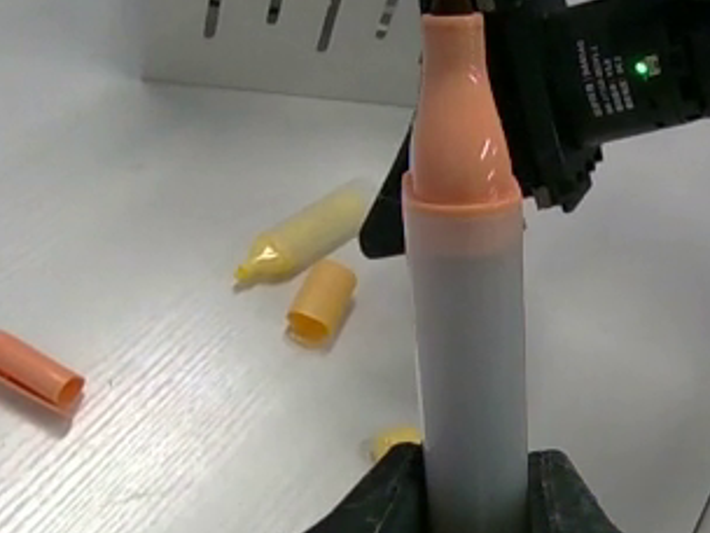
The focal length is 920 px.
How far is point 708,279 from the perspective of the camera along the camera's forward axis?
1.878ft

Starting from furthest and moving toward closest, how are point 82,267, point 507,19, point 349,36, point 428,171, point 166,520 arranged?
1. point 349,36
2. point 82,267
3. point 166,520
4. point 507,19
5. point 428,171

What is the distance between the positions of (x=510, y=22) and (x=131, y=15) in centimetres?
30.0

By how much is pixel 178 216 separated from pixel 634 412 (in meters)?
0.265

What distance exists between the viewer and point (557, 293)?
20.84 inches

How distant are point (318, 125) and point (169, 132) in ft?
0.283

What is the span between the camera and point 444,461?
11.9 centimetres

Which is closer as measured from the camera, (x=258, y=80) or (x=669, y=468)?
(x=669, y=468)

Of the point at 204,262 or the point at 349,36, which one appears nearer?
the point at 204,262

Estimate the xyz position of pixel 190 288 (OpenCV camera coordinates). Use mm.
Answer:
(-78, 12, 468)

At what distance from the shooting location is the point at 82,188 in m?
0.490

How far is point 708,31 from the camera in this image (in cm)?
32.9

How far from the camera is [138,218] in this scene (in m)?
0.487

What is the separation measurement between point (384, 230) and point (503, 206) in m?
0.298

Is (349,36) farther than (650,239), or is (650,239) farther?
(650,239)

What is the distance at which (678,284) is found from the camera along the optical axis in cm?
56.3

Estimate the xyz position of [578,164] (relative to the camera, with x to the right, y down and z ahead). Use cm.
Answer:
(9.1, -4.2, 36.9)

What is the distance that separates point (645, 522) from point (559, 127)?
21.8 cm

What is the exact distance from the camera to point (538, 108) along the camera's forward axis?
13.89 inches

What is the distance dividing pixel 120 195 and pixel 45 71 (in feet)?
0.296

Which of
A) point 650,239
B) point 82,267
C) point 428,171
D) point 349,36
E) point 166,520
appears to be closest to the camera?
point 428,171

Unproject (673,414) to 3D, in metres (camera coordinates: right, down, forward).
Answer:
(0.181, 0.084, 0.497)

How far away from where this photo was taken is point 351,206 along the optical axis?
515 millimetres
